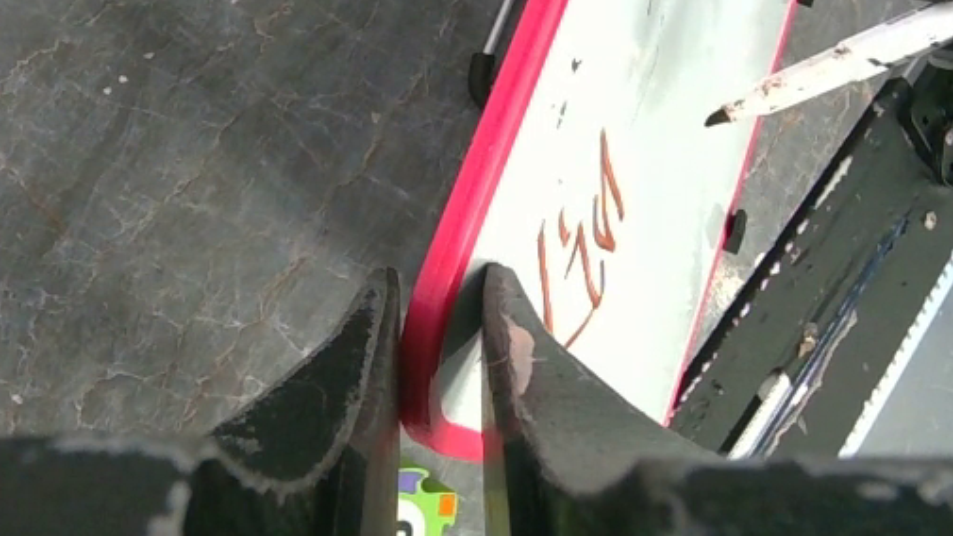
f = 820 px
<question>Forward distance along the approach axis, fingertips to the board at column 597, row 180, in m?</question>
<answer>Close to 0.040 m.</answer>
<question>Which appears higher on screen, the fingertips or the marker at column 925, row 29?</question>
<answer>In the photo, the marker at column 925, row 29 appears higher than the fingertips.</answer>
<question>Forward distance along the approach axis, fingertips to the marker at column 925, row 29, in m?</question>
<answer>Close to 0.057 m.</answer>
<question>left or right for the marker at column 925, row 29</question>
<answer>right</answer>
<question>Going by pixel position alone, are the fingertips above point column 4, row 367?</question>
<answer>Yes.</answer>
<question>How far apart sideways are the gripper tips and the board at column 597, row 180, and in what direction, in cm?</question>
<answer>Estimate: 3.6 cm to the right.</answer>
